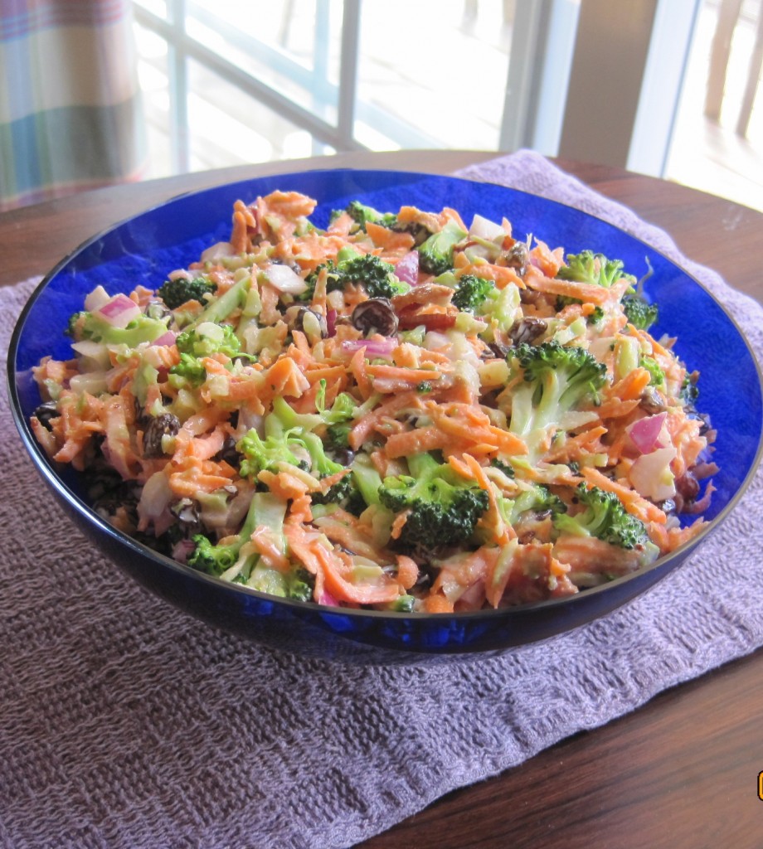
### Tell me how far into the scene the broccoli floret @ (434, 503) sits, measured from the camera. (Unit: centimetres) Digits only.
47.2

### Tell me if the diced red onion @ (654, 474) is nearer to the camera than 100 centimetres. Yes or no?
yes

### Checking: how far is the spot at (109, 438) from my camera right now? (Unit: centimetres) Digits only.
51.0

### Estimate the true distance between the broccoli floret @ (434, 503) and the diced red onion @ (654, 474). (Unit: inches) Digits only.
3.3

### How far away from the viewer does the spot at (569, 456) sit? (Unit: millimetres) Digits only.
511

